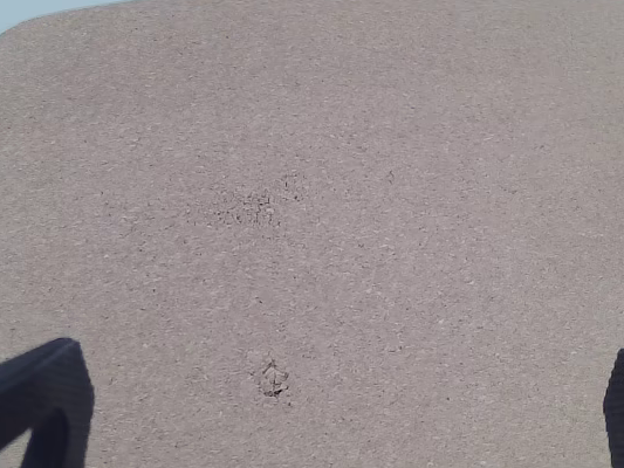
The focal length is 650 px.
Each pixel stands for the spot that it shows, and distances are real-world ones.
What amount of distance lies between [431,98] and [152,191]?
5.48 inches

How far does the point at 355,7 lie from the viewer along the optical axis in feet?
1.031

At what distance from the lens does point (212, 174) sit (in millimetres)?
266

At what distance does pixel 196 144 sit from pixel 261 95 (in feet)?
0.128

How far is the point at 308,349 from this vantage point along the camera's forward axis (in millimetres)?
249

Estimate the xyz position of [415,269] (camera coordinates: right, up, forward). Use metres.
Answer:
(0.043, -0.015, 0.270)

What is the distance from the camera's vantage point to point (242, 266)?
255mm

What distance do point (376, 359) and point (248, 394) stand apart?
2.09 inches

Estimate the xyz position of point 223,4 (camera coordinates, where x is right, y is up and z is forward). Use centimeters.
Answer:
(-4.5, 11.3, 29.9)

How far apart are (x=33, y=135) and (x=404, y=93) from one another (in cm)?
17.5

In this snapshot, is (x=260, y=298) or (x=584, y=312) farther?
(x=584, y=312)

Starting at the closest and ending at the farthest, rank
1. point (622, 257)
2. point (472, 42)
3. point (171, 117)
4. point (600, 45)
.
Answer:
1. point (171, 117)
2. point (622, 257)
3. point (472, 42)
4. point (600, 45)

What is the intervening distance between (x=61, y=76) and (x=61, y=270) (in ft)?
0.304

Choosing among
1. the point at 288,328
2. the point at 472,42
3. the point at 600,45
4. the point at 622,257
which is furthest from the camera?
the point at 600,45

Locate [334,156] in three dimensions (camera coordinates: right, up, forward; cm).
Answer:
(1.0, 3.4, 28.1)

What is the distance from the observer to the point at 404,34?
12.38 inches

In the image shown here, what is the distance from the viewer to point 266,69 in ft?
0.951

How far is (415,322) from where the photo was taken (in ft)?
0.860

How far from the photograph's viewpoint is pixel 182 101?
275mm

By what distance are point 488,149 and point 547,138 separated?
0.038 m

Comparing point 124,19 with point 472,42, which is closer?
point 124,19

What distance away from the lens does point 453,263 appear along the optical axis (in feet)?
0.902

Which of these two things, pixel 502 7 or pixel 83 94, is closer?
pixel 83 94
